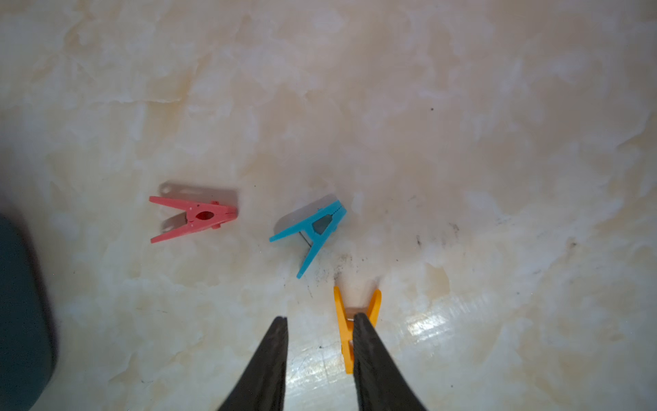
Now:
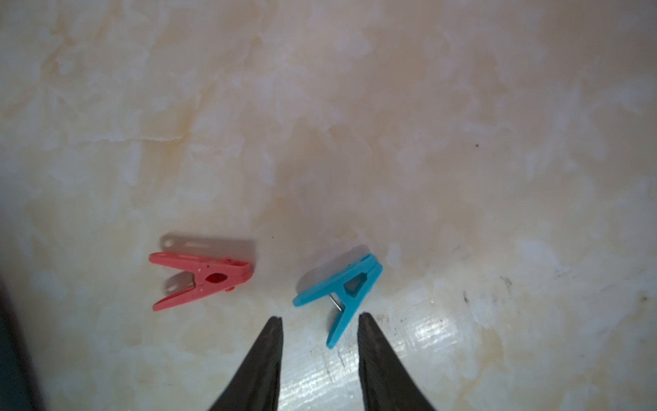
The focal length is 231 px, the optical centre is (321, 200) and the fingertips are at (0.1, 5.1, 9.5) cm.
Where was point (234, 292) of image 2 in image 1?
[220, 231]
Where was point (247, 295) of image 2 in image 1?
[231, 235]
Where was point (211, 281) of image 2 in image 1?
[201, 218]
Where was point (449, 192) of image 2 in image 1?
[407, 149]
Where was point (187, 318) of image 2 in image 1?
[180, 254]
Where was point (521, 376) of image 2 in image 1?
[465, 310]
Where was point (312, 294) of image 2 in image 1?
[284, 231]
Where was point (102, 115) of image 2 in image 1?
[114, 80]
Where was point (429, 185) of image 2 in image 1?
[390, 143]
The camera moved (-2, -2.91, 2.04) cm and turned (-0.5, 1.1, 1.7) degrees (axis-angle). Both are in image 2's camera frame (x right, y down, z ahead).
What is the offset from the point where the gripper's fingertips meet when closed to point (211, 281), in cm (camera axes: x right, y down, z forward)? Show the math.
Match in image 1: (201, 218)
Lens distortion: small
Without the rotation = (201, 218) rotated by (0.5, -1.1, -1.7) degrees = (196, 220)
Disparity in y = 220 − 281 = -61 px
Pixels from centre = 220 − 200 = 20 px
Depth = (focal length × move down − pixels from centre × move ahead) / disparity = (231 × (-2.91) − 20 × 2.04) / (-61) = (-672.21 − 40.8) / (-61) = -713.01 / (-61) = 11.7 cm
Right of the camera ≈ -5.6 cm
Down from the camera ≈ 3.8 cm
Offset = (right, down, depth) − fingertips = (-5.6, 3.8, 11.7) − (0.1, 5.1, 9.5) = (-5.7, -1.3, 2.2) cm
Between the fingers? no
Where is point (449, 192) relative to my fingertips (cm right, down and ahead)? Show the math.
Match in image 1: (407, 149)
Lens distortion: small
Without the rotation = (407, 149) rotated by (0.5, -1.1, -1.7) degrees = (401, 145)
Disparity in x = 401 − 449 = -48 px
Pixels from centre = 401 − 321 = 80 px
Depth = (focal length × move right − pixels from centre × move ahead) / disparity = (231 × (-2) − 80 × 2.04) / (-48) = (-462 − 163.2) / (-48) = -625.2 / (-48) = 13.0 cm
Right of the camera = (x − centre x) × depth / focal length = (449 − 321) × 13.0 / 231 = 7.2 cm
Down from the camera = (y − centre y) × depth / focal length = (192 − 200) × 13.0 / 231 = -0.5 cm
Offset = (right, down, depth) − fingertips = (7.2, -0.5, 13.0) − (0.1, 5.1, 9.5) = (7.1, -5.6, 3.5) cm
Between the fingers? no
